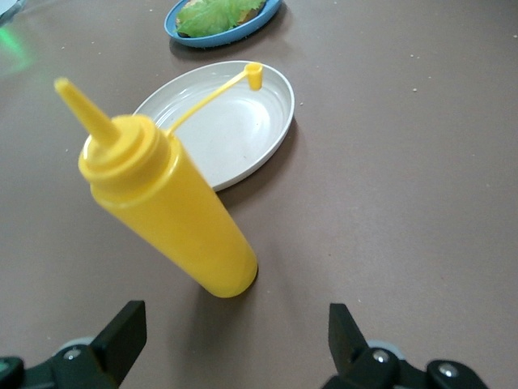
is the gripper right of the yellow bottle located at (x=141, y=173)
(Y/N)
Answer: Y
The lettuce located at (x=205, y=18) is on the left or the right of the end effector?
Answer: left
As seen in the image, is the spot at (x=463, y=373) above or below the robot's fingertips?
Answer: below
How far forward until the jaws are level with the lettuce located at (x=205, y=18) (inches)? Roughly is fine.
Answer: ~13 in
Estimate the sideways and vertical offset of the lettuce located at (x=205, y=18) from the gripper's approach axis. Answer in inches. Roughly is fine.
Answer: 3 in left / 11 in up
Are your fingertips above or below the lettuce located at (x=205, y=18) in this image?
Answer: below
